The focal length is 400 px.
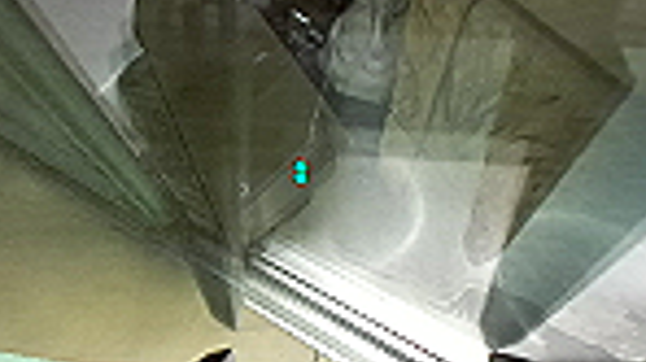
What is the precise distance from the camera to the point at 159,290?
123.1 centimetres

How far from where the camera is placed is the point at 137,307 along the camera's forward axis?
3.962ft

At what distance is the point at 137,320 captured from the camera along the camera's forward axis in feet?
3.91

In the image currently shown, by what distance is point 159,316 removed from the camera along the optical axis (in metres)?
1.21
